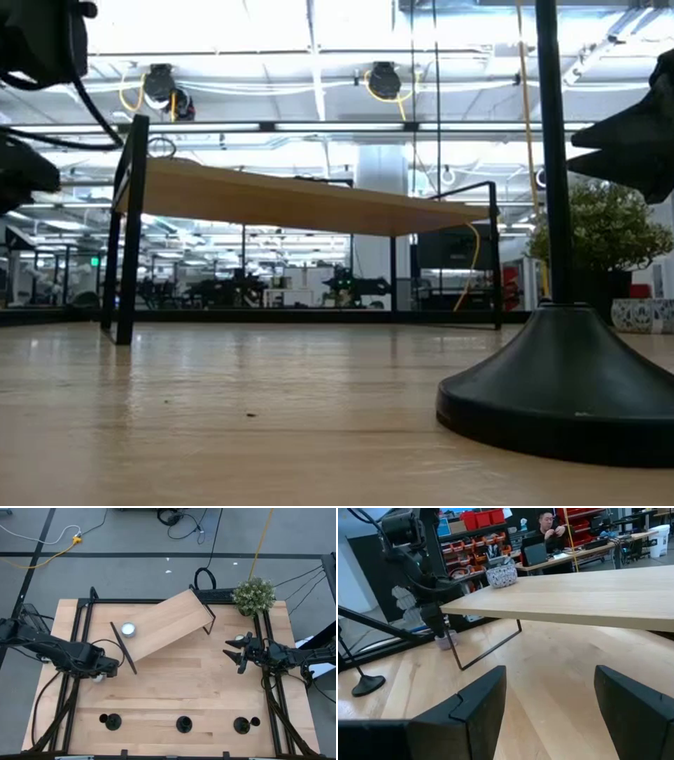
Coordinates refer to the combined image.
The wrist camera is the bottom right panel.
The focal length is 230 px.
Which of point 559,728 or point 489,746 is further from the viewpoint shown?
point 559,728

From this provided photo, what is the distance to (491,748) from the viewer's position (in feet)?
0.27

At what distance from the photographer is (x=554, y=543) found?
272.7 cm

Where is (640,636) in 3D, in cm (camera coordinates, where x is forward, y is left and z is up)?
(43.1, -27.2, -0.6)

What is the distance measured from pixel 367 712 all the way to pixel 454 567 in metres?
2.15

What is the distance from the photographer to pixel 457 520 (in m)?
2.23

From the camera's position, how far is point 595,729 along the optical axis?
271mm

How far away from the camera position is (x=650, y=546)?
353.1 centimetres

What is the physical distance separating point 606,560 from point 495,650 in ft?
13.36

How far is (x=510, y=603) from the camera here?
34.5 centimetres

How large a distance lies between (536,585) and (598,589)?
0.452 ft

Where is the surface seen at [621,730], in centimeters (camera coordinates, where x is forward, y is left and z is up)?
(7.7, -4.2, -3.5)

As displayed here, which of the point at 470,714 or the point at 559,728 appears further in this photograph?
the point at 559,728

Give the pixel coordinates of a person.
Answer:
(546,525)

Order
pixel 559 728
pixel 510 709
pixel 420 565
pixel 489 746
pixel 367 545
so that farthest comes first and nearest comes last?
1. pixel 367 545
2. pixel 420 565
3. pixel 510 709
4. pixel 559 728
5. pixel 489 746

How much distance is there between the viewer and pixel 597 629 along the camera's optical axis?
514mm

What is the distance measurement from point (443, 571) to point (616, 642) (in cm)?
52.5

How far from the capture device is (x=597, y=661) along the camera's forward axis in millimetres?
400
